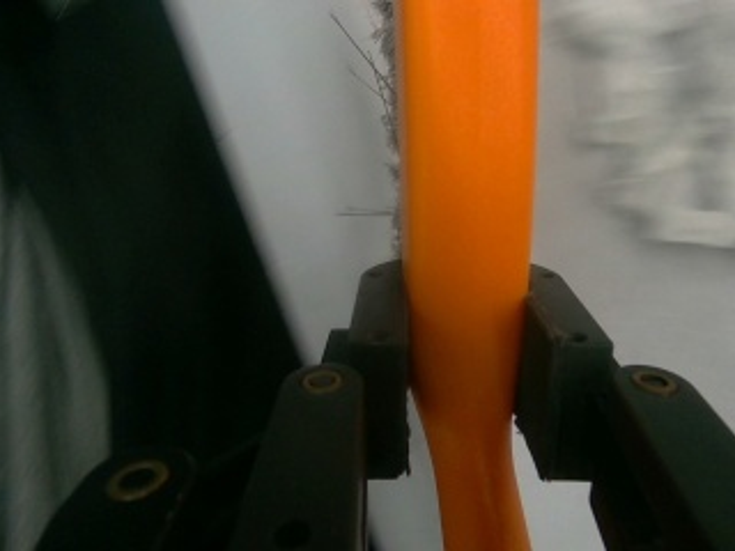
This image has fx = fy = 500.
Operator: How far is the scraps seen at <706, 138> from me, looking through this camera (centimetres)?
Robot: 18.2 cm
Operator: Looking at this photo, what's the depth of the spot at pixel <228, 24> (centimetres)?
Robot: 23.6 cm
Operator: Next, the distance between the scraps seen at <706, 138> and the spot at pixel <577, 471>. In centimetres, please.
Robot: 16.7 cm
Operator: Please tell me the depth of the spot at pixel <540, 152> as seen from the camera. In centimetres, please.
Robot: 19.4 cm
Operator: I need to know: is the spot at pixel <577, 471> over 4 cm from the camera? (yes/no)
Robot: yes
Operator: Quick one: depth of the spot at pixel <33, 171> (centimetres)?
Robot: 30.8 cm
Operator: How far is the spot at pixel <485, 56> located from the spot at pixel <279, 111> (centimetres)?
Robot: 16.3 cm
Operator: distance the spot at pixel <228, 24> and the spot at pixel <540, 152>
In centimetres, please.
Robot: 15.5 cm
